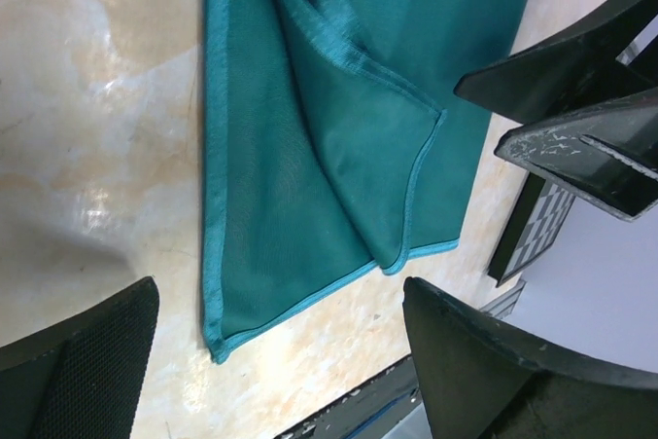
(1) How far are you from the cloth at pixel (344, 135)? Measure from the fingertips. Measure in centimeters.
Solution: Around 8.4 cm to the cloth.
